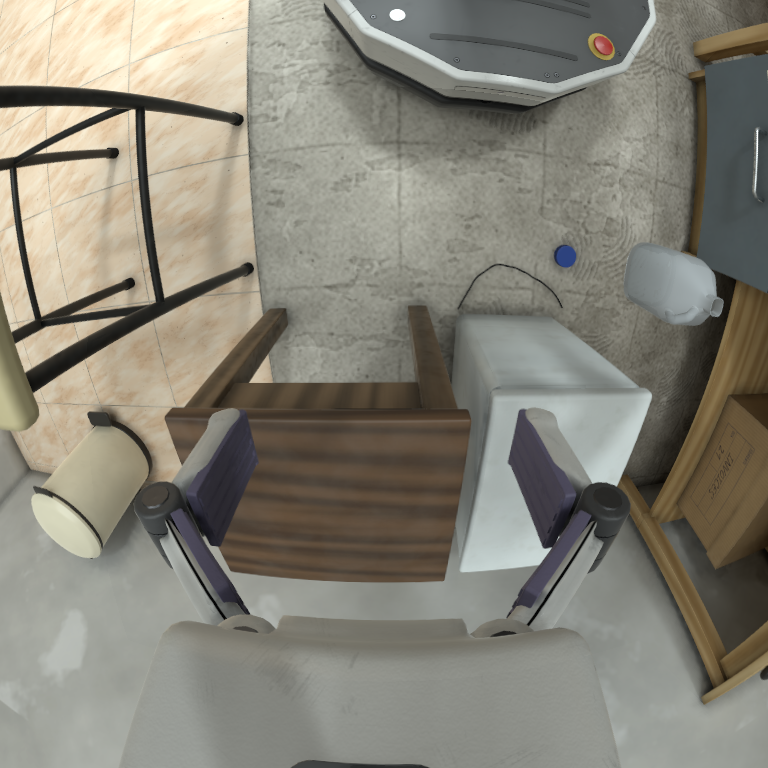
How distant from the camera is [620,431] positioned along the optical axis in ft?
1.638

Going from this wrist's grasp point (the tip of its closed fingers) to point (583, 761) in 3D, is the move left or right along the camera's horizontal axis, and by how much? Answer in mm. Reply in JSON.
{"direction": "right", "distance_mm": 26}

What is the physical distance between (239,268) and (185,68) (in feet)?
1.625

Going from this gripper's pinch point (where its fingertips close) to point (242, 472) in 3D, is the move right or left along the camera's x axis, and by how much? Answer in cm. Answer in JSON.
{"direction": "left", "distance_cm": 4.8}

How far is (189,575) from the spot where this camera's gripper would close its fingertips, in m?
0.081

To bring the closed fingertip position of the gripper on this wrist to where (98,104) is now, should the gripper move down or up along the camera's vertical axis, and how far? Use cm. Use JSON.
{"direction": "up", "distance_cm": 33.4}

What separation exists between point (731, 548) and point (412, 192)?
114.3cm

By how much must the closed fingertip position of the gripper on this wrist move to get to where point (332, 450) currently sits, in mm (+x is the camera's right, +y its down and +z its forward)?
(-58, 57, 293)

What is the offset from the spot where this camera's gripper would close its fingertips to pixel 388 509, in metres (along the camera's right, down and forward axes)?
(0.007, 0.144, 0.340)

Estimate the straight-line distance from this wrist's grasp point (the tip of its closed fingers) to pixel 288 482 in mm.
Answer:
357

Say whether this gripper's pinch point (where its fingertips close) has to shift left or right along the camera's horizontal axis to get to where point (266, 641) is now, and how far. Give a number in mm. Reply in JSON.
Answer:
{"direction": "left", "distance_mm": 17}

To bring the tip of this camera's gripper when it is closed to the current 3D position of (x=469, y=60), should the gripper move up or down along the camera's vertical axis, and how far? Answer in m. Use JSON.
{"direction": "up", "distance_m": 0.458}

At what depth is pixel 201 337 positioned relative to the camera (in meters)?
0.843

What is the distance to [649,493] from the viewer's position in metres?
1.055

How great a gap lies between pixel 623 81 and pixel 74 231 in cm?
137.3

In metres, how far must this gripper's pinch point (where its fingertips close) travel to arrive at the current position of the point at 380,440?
0.288

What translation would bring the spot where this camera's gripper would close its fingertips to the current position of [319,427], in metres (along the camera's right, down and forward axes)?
(-0.071, 0.029, 0.278)

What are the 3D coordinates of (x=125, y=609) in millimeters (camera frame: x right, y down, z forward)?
(-680, 593, 708)

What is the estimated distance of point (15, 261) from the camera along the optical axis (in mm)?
712

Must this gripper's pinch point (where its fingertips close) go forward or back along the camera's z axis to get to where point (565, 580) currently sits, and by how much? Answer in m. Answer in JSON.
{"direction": "back", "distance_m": 0.063}
